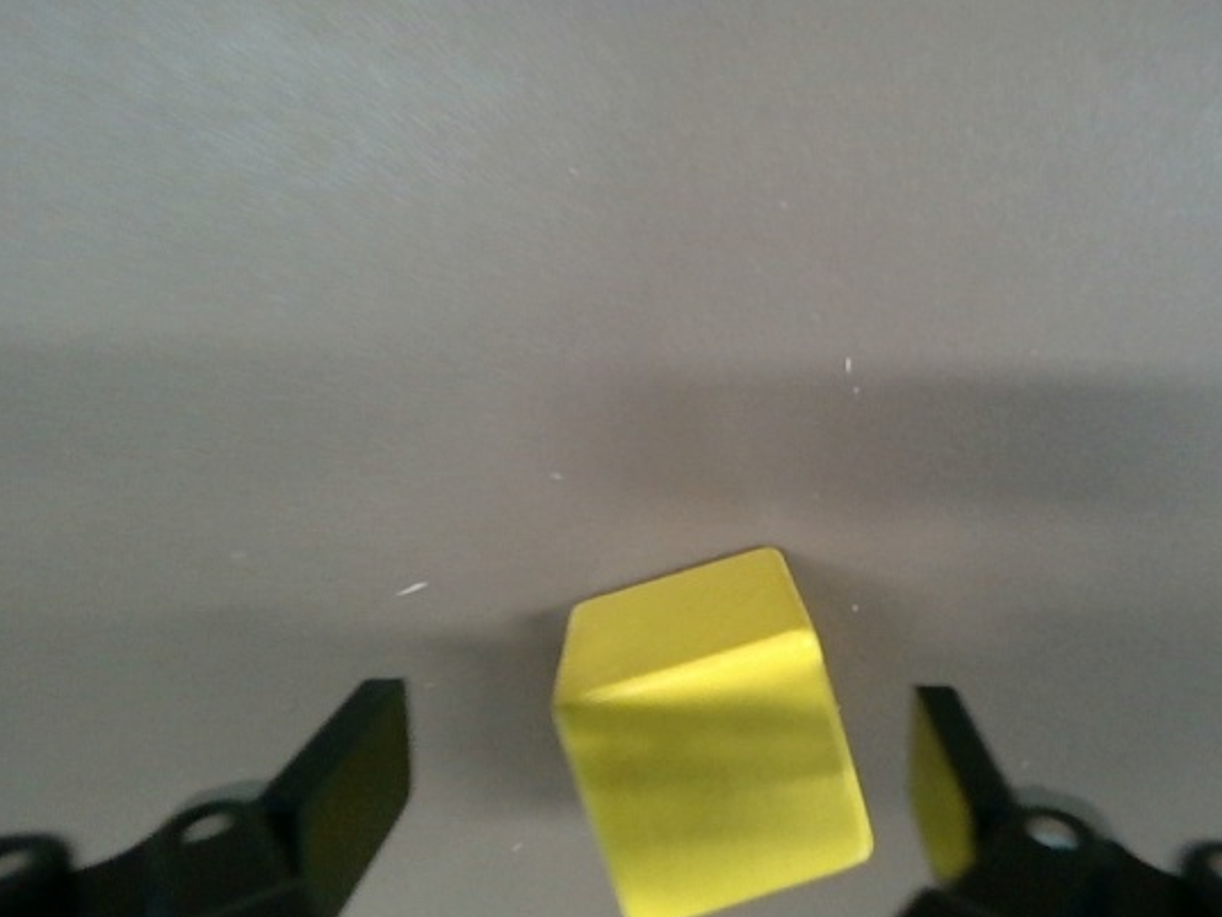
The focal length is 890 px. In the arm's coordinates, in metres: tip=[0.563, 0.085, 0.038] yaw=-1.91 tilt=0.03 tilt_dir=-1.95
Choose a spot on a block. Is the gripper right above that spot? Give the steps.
Block: at (698, 721)
Spot straight below the gripper: (668, 710)
Error right in the image ≈ 0.006 m
Error up in the image ≈ 0.001 m
Image right, in the arm's axes = (cos(yaw), sin(yaw)) = (cos(-1.91), sin(-1.91)) = (-0.333, -0.943)
Image up, in the arm's axes = (-sin(yaw), cos(yaw)) = (0.943, -0.333)
Move = error right × image right + error up × image up = 0.006 × (-0.333, -0.943) + 0.001 × (0.943, -0.333) = (-0.001, -0.006) m
Target = tip + move = (0.563, 0.085) + (-0.001, -0.006) = (0.562, 0.079) m
Distance to move = √((-0.001)² + (-0.006)²) = 0.006 m
Lined up (within 0.02 m)? 0.006 < 0.02, so yes
